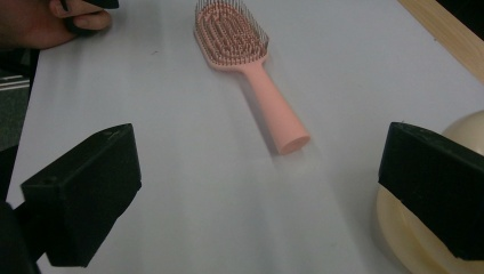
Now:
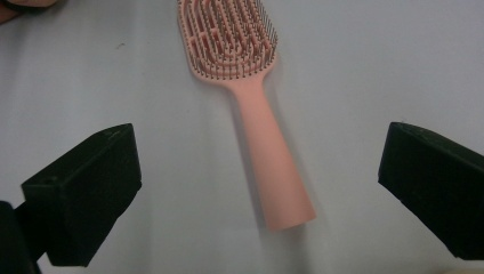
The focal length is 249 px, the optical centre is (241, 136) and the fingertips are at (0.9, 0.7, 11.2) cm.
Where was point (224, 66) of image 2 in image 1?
[233, 58]
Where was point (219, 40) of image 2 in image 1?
[227, 44]
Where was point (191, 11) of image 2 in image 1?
[205, 27]
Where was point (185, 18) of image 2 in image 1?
[201, 32]
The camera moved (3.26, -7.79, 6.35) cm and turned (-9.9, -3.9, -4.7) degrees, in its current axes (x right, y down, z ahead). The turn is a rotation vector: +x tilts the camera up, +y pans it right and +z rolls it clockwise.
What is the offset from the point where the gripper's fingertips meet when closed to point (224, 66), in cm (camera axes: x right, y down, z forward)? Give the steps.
In image 1: (233, 58)
Lens distortion: small
Corrected for the turn = (233, 58) rotated by (9.9, 3.9, 4.7) degrees = (259, 8)
Shift in y = 8 - 66 = -58 px
Pixels from centre = 8 - 136 = -128 px
Depth = (focal length * move down - pixels from centre * move ahead) / shift = (249 * (-7.79) - (-128) * 6.35) / (-58) = (-1939.71 - (-812.8)) / (-58) = -1126.91 / (-58) = 19.4 cm
Right of the camera = (x - centre x) * depth / focal length = (224 - 241) * 19.4 / 249 = -1.3 cm
Down from the camera = (y - centre y) * depth / focal length = (66 - 136) * 19.4 / 249 = -5.5 cm
From the fingertips = (right, down, depth) - fingertips = (-1.3, -5.5, 19.4) - (0.9, 0.7, 11.2) = (-2.2, -6.2, 8.2) cm
Between the fingers? no
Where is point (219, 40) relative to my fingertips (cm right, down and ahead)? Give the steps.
In image 1: (227, 44)
Lens distortion: small
Corrected for the turn = (227, 44) rotated by (9.9, 3.9, 4.7) degrees = (254, -9)
Shift in y = -9 - 40 = -49 px
Pixels from centre = -9 - 136 = -145 px
Depth = (focal length * move down - pixels from centre * move ahead) / shift = (249 * (-7.79) - (-145) * 6.35) / (-49) = (-1939.71 - (-920.75)) / (-49) = -1018.96 / (-49) = 20.8 cm
Right of the camera = (x - centre x) * depth / focal length = (219 - 241) * 20.8 / 249 = -1.8 cm
Down from the camera = (y - centre y) * depth / focal length = (40 - 136) * 20.8 / 249 = -8.0 cm
From the fingertips = (right, down, depth) - fingertips = (-1.8, -8.0, 20.8) - (0.9, 0.7, 11.2) = (-2.7, -8.7, 9.6) cm
Between the fingers? no
